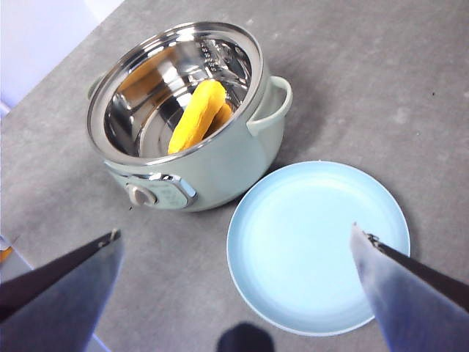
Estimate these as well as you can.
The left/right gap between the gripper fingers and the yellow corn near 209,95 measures 4.2 cm to the left.
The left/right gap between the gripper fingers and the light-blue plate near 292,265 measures 5.9 cm to the right.
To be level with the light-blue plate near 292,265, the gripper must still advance 19.8 cm.
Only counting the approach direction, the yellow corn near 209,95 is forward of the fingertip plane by 34.9 cm.
